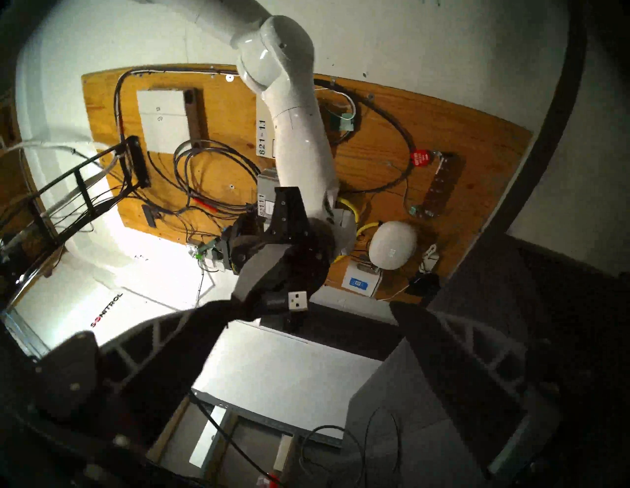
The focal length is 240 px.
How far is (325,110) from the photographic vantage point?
95.2 cm

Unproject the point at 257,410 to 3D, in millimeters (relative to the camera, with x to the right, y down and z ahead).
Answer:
(-370, 1112, 1459)

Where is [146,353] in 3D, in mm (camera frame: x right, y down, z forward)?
(-54, 36, 69)

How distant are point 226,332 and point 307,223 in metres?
1.920

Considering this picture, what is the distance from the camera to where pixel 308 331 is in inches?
67.33

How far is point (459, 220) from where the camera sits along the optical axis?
1130 mm

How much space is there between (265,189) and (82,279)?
2.287 meters

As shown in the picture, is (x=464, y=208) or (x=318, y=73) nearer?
(x=318, y=73)

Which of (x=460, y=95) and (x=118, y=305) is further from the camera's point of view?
(x=118, y=305)

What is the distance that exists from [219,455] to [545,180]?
2.150 m

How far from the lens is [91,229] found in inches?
82.41

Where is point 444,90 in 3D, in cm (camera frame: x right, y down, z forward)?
(50.0, -58.2, 82.3)

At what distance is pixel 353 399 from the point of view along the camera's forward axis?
1.962ft

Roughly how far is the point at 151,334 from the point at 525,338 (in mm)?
219

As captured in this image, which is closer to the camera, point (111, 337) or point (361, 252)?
point (361, 252)

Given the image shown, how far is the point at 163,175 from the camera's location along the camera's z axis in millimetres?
1368

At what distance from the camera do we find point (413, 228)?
1159mm

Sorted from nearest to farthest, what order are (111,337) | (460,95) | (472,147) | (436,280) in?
(460,95), (472,147), (436,280), (111,337)

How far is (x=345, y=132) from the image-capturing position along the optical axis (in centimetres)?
99.4

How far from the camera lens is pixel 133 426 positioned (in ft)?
0.158

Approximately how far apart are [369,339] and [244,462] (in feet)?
3.687

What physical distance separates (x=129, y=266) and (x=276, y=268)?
2.635m

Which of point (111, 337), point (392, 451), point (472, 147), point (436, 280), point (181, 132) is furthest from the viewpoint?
point (111, 337)
